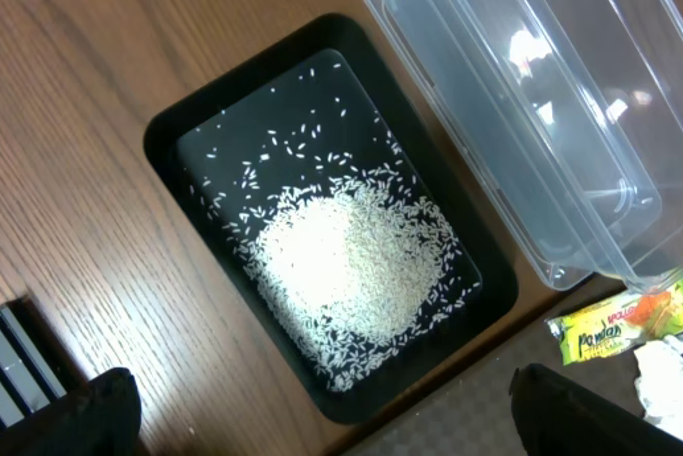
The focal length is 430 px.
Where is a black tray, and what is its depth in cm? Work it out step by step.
Position in the image: (329, 38)
Opposite edges: (237, 67), (435, 365)
Size in the image = sqrt((435 - 237)**2 + (365 - 67)**2) = 358 px
Real size ~ 28.9 cm
Depth = focal length * real size / size in the image = 430 * 28.9 / 358 = 34.7 cm
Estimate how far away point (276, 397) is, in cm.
35.0
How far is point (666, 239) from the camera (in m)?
0.316
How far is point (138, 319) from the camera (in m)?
0.334
